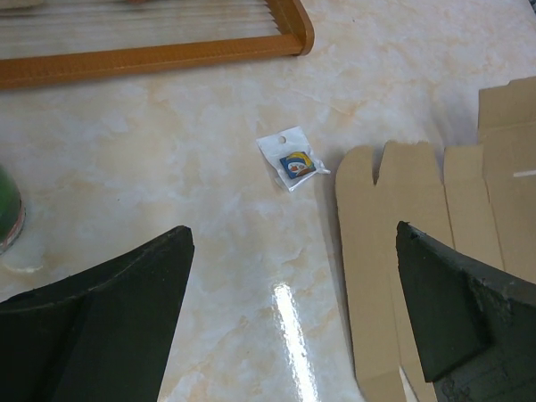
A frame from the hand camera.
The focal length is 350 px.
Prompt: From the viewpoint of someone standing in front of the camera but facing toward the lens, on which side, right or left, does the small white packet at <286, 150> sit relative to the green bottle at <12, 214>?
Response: left

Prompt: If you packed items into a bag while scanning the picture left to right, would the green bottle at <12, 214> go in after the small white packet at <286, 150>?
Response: no

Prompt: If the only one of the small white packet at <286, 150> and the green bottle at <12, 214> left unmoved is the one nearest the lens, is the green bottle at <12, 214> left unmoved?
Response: yes

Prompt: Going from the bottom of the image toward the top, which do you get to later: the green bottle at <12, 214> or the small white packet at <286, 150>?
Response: the small white packet

